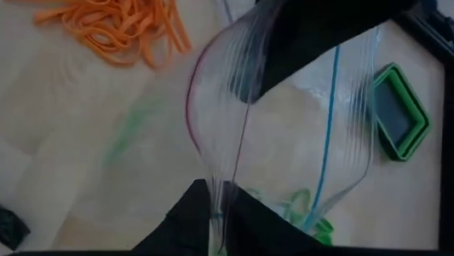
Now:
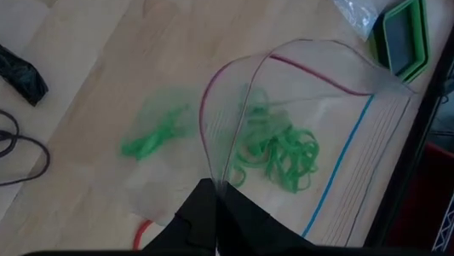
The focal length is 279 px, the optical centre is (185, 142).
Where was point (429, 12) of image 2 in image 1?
[413, 78]
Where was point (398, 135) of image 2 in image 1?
[428, 204]
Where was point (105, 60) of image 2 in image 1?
[84, 192]
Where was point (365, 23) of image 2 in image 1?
[347, 102]
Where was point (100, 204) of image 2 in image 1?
out of view
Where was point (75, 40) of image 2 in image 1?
[55, 179]
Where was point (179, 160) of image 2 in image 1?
out of view
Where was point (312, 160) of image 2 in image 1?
hidden
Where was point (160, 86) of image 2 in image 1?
[142, 206]
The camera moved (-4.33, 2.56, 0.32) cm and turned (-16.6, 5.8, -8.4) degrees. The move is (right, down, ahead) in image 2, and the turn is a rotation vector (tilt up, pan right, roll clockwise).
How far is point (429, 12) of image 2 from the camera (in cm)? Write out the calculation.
Match in image 1: (413, 78)
Lens distortion: small
Corrected for the turn = (413, 78) rotated by (16.6, -5.8, 8.4) degrees = (400, 28)
Disparity in x = 400 - 429 = -29 px
Pixels from centre = 400 - 185 = 215 px
Depth = (focal length * move right - pixels from centre * move ahead) / disparity = (279 * (-4.33) - 215 * 0.32) / (-29) = (-1208.07 - 68.8) / (-29) = -1276.87 / (-29) = 44.0 cm
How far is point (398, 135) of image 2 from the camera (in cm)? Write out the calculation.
Match in image 1: (428, 204)
Lens distortion: small
Corrected for the turn = (428, 204) rotated by (16.6, -5.8, 8.4) degrees = (370, 150)
Disparity in x = 370 - 398 = -28 px
Pixels from centre = 370 - 185 = 185 px
Depth = (focal length * move right - pixels from centre * move ahead) / disparity = (279 * (-4.33) - 185 * 0.32) / (-28) = (-1208.07 - 59.2) / (-28) = -1267.27 / (-28) = 45.3 cm
